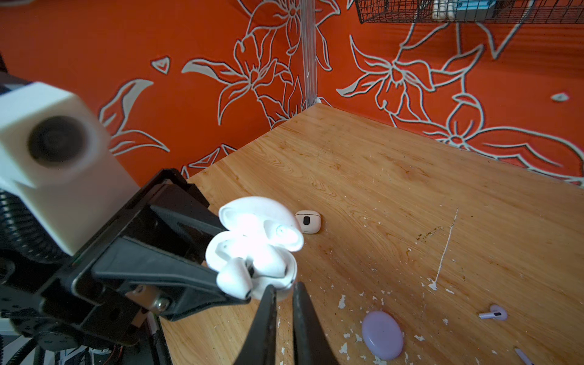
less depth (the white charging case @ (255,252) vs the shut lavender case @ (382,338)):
the white charging case
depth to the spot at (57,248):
11.7 cm
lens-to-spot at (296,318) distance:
7.2 cm
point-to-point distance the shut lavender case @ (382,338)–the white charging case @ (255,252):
26.4 cm
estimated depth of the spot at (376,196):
44.7 cm
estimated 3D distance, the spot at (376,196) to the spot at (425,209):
9.0 cm
